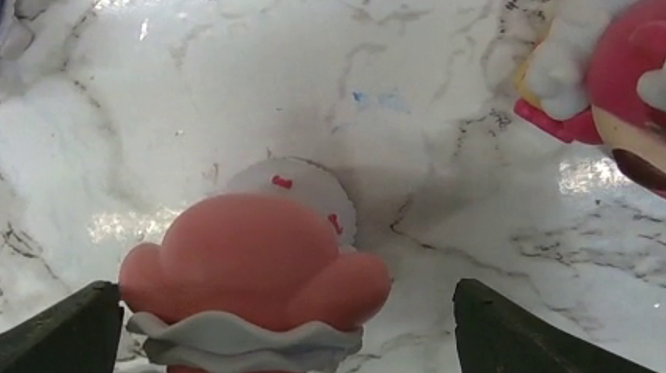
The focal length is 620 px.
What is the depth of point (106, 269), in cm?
18.9
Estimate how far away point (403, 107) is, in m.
0.155
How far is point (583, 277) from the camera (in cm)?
15.9
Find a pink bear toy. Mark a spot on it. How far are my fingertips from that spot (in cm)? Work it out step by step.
Where the fingertips would meet: pixel (284, 297), depth ≈ 14.9 cm
Pink bear toy: pixel (254, 295), depth ≈ 12.2 cm
Forward = object depth − fingertip depth = 12.2 − 14.9 = -2.7 cm
Right of the fingertips ≈ -0.5 cm
Down from the fingertips ≈ -0.4 cm
Straight-line distance = √(forward² + right² + down²) = √((-2.7)² + (-0.5)² + (-0.4)²) = 2.8 cm
